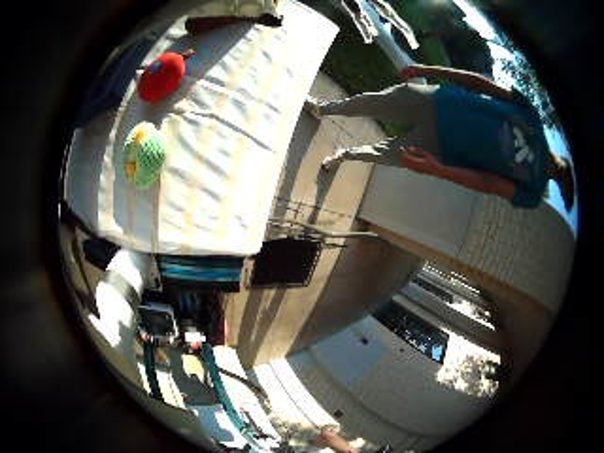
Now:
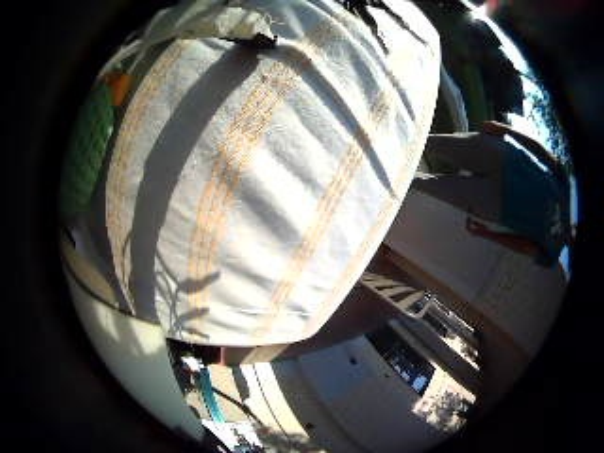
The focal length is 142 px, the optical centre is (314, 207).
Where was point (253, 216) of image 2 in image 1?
[210, 167]
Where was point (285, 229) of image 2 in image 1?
[221, 171]
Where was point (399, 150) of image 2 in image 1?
[271, 131]
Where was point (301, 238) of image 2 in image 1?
[228, 174]
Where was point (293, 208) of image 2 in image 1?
[222, 163]
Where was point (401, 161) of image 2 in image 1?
[275, 136]
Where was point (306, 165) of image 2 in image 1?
[224, 148]
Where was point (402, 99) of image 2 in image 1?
[269, 106]
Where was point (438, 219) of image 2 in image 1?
[408, 187]
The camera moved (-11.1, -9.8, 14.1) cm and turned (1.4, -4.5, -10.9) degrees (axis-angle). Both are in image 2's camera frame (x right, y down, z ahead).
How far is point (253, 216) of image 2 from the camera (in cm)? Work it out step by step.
Same point in image 1: (210, 167)
Lens distortion: too large to triangulate
Depth by eye ~ 7.4 cm
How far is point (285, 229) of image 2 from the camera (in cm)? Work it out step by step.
Same point in image 1: (221, 171)
Lens distortion: too large to triangulate
Depth by eye ~ 8.6 cm
